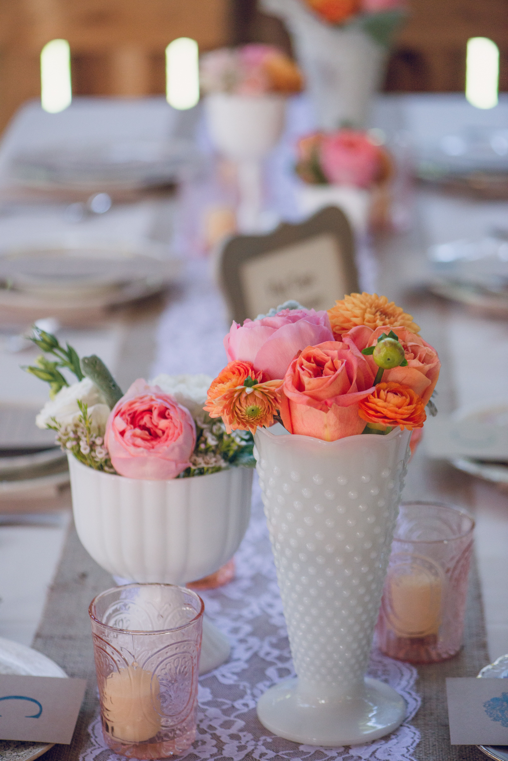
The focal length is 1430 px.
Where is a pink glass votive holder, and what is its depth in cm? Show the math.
Position in the image: (148, 667)
Edge pixels: (145, 584), (149, 757)
Size in the image = sqrt((149 - 145)^2 + (757 - 584)^2) = 173 px
Physical size ≈ 11.0 cm
Distance from the camera = focal length * physical size / size in the image = 1430 * 11.0 / 173 = 90.9 cm
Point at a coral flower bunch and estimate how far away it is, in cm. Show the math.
Position in the image: (327, 371)
Edge pixels: (212, 382), (439, 361)
Size in the image = sqrt((439 - 212)^2 + (382 - 361)^2) = 228 px
Physical size ≈ 13.8 cm
Distance from the camera = focal length * physical size / size in the image = 1430 * 13.8 / 228 = 86.6 cm
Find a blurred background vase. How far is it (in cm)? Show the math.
Position in the image: (246, 144)
Edge pixels: (243, 95), (252, 230)
Size in the image = sqrt((252 - 243)^2 + (230 - 95)^2) = 135 px
Physical size ≈ 19.0 cm
Distance from the camera = focal length * physical size / size in the image = 1430 * 19.0 / 135 = 201.3 cm
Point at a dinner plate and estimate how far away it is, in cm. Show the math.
Position in the image: (105, 166)
Edge pixels: (9, 170), (201, 158)
Size in the image = sqrt((201 - 9)^2 + (170 - 158)^2) = 192 px
Physical size ≈ 28.4 cm
Distance from the camera = focal length * physical size / size in the image = 1430 * 28.4 / 192 = 211.5 cm
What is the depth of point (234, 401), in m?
0.871
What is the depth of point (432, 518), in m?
1.052
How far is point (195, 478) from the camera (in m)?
0.958
